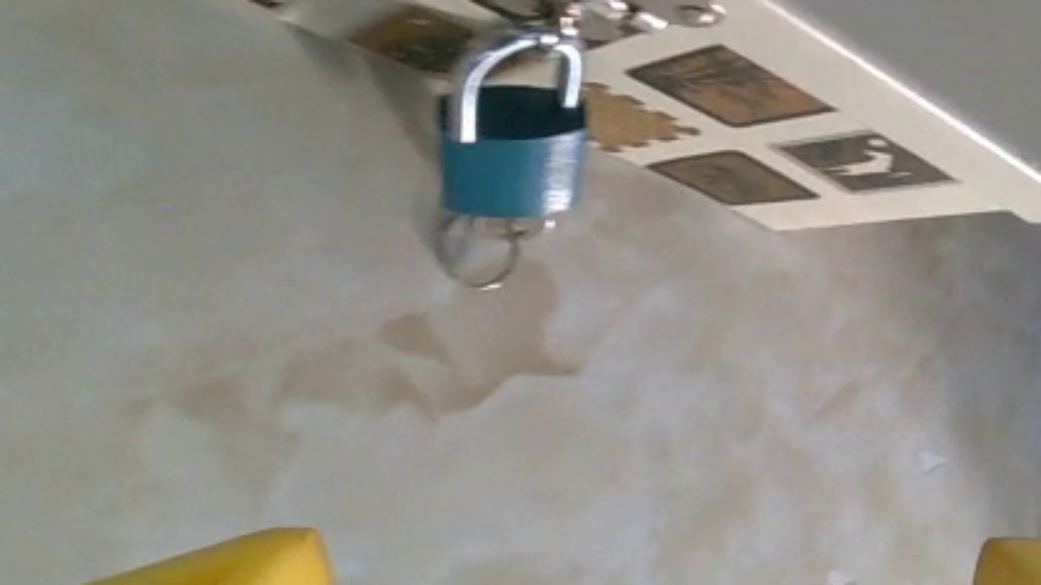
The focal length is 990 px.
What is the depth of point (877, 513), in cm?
27.4
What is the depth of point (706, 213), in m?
0.24
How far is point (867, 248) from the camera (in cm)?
27.9
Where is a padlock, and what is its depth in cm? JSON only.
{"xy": [514, 153], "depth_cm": 16.0}
